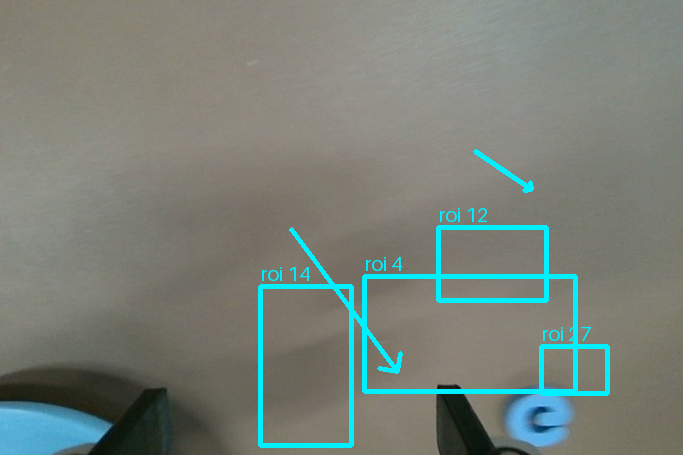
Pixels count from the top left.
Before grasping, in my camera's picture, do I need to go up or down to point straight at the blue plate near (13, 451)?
down
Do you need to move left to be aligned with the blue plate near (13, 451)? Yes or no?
yes
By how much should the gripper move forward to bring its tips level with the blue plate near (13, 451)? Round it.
7 cm
